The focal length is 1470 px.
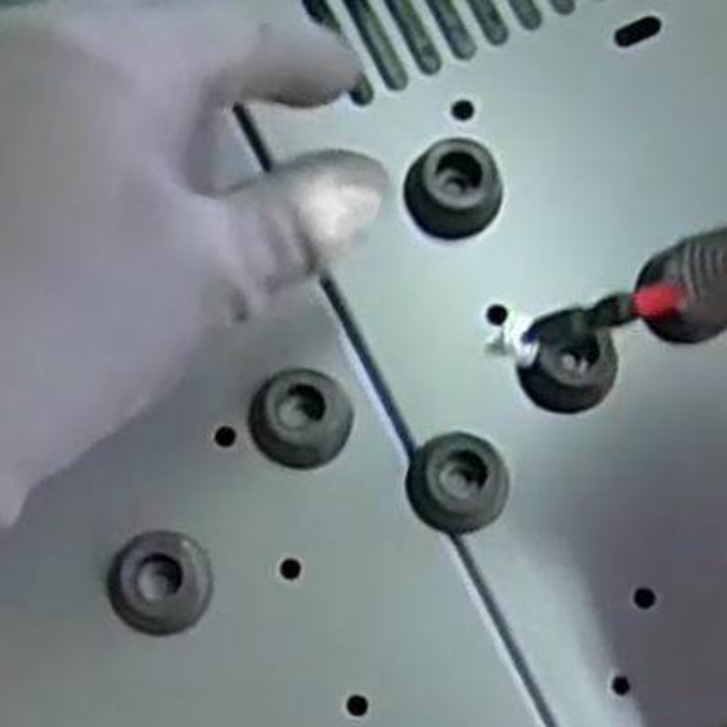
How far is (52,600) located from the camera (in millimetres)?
351

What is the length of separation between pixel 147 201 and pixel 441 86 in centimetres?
13.5

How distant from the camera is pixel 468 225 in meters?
0.38

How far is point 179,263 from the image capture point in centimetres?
28.6

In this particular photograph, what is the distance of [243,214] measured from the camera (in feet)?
0.99

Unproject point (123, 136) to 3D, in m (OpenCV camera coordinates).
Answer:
(-0.045, -0.042, 0.275)

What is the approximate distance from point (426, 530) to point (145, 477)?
0.232ft

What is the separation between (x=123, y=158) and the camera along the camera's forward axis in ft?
0.91

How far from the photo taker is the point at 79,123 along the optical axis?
27.4cm

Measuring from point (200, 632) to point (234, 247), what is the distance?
0.342 ft

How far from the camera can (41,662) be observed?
1.141 ft

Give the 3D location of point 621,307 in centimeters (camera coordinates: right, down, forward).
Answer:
(4.9, -1.0, 27.9)

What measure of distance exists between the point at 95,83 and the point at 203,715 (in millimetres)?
154

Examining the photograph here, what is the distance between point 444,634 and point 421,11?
165 mm

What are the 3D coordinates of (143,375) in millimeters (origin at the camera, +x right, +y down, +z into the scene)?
(-43, 2, 289)

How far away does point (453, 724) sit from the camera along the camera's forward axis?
350mm

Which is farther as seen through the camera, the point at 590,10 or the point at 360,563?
the point at 590,10

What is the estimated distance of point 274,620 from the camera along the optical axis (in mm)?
353

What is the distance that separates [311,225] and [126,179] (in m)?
0.05

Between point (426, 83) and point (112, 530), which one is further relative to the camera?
point (426, 83)
